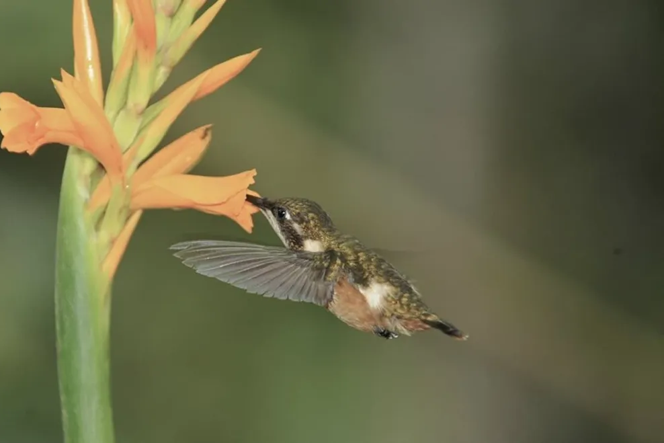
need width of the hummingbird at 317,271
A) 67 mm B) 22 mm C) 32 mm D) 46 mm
B
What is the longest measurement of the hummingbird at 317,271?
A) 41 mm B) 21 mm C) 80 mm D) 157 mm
C
